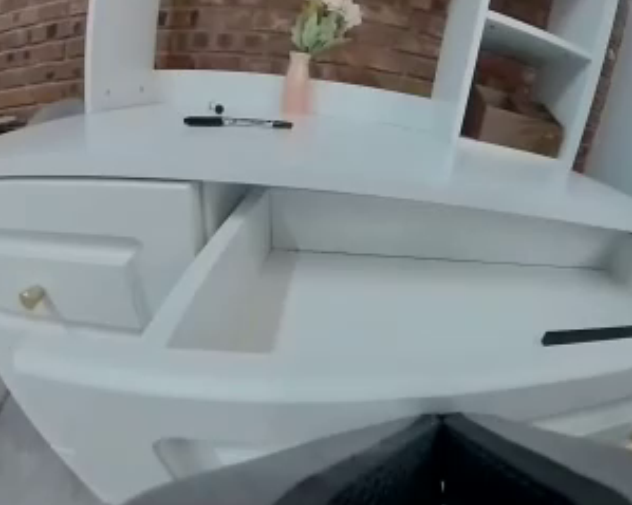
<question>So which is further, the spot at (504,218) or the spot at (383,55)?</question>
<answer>the spot at (383,55)</answer>
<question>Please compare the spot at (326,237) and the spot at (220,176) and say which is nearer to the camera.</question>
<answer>the spot at (220,176)</answer>
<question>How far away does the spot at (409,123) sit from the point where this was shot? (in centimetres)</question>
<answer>approximately 75.0 cm</answer>
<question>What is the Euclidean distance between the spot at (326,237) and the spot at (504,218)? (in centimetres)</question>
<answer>approximately 22.6 cm</answer>
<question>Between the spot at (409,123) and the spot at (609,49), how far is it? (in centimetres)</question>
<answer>approximately 73.3 cm</answer>
